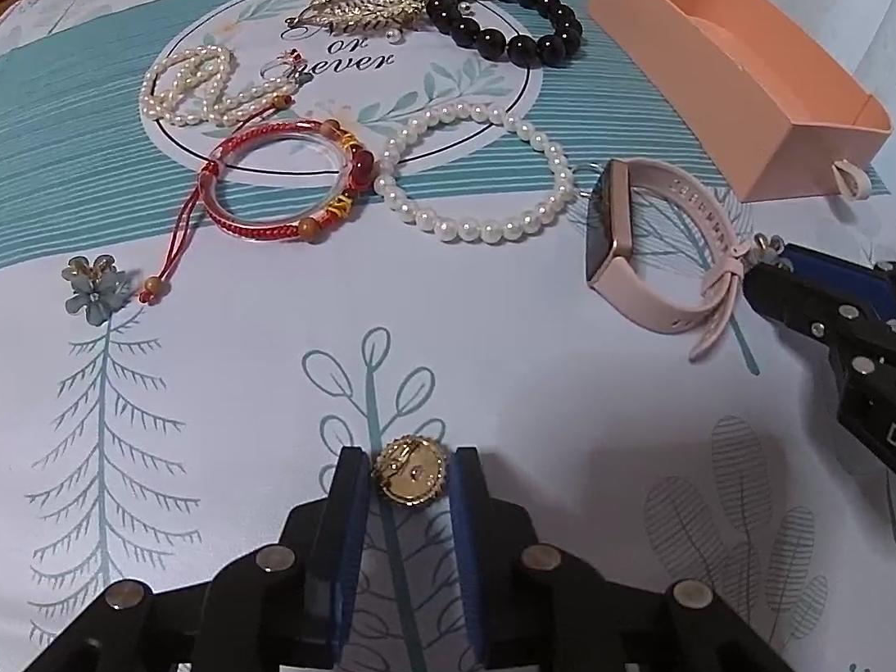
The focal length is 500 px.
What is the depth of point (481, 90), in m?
0.209
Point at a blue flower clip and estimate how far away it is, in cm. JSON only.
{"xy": [95, 288], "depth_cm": 14.3}
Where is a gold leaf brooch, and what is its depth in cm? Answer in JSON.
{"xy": [370, 3], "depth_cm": 24.8}
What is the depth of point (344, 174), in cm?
17.2
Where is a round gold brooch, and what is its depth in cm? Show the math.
Pixel: (409, 471)
Opposite edges: (406, 505), (415, 435)
Size in pixels = sqrt((415 - 406)^2 + (505 - 435)^2) = 71 px
Actual size: about 1.9 cm
Distance from the camera = focal length * actual size / size in pixels = 500 * 1.9 / 71 = 13.4 cm
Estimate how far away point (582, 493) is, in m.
0.128
